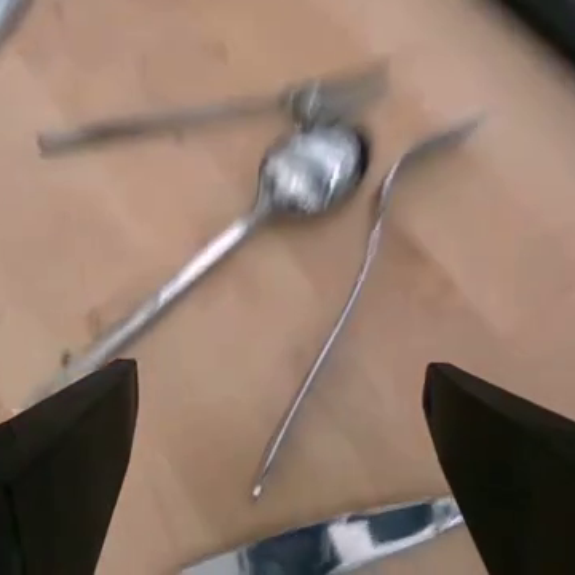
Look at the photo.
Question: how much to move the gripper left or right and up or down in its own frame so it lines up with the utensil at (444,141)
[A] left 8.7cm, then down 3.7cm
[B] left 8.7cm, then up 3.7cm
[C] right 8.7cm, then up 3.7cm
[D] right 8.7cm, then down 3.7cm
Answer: C

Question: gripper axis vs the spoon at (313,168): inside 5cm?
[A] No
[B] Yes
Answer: B

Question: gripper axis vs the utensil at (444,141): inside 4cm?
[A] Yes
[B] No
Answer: B

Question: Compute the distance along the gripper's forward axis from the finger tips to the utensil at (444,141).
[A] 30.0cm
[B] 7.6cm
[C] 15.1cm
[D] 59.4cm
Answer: C

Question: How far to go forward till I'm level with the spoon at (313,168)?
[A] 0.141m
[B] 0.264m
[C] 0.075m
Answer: A

